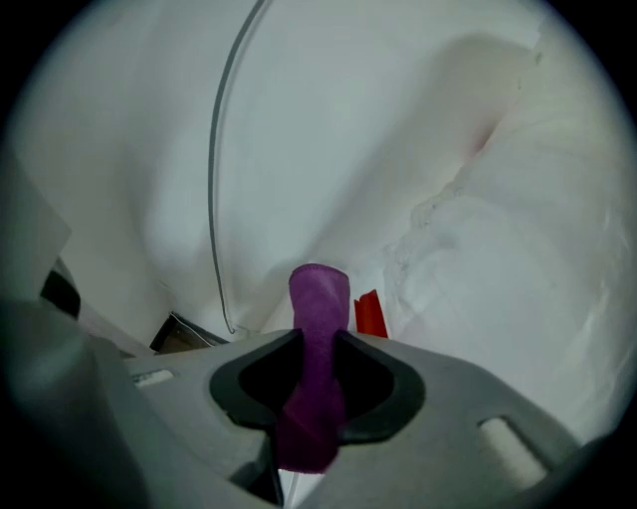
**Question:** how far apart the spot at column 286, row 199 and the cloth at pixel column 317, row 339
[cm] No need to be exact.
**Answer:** My estimate is 15 centimeters.

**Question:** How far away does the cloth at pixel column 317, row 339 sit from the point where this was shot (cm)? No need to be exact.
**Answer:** It's roughly 10 centimeters from the lens.

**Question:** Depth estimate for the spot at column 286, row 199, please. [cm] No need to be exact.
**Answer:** It's roughly 17 centimeters from the lens.

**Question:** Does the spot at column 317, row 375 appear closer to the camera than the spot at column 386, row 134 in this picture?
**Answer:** yep

